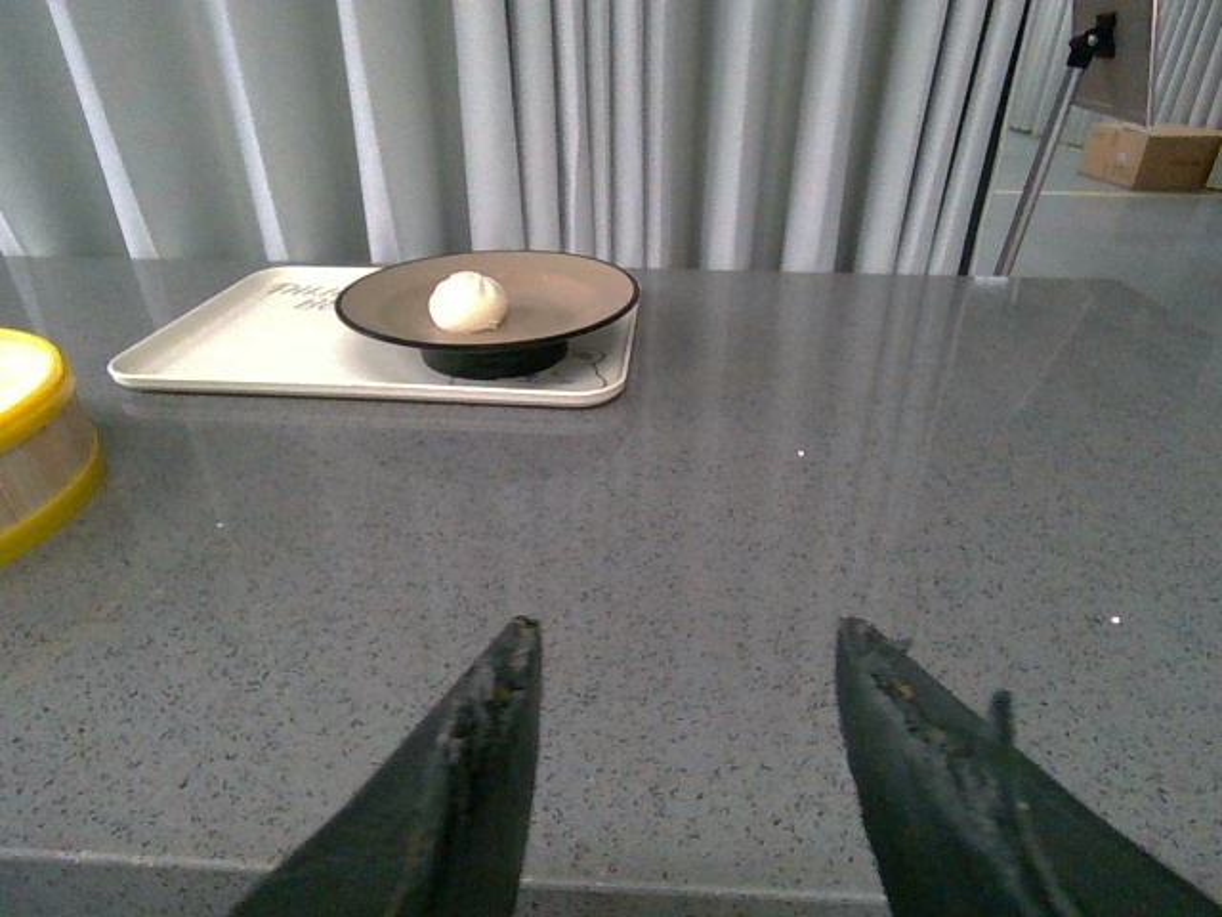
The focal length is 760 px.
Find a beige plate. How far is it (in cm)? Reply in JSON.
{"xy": [562, 295], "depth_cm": 63.1}
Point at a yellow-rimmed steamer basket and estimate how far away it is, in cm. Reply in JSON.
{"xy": [52, 467], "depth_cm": 39.1}
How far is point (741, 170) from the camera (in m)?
0.756
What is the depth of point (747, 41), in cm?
69.4
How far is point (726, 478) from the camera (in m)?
0.444
